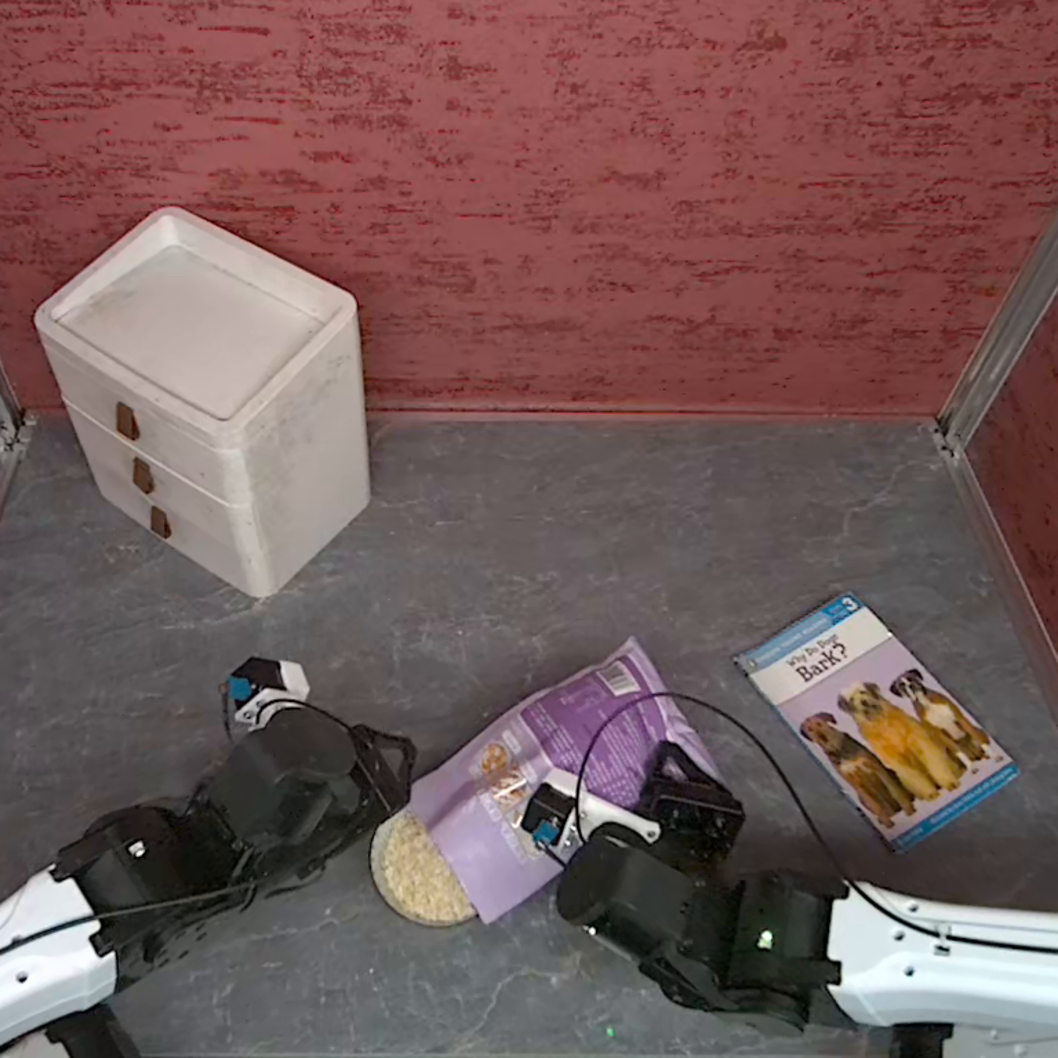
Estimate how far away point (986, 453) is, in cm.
123.1
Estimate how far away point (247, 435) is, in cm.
88.5
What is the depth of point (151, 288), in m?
1.019
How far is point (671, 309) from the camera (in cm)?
114.1
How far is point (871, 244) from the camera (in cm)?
107.7
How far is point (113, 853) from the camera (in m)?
0.548
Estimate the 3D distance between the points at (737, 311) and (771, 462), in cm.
18.7
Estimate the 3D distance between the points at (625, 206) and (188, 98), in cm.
44.8
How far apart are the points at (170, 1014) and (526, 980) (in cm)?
29.0
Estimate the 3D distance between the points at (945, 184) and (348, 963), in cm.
94.4
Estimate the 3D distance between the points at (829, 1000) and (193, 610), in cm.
71.3
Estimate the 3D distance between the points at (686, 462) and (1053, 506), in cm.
39.6
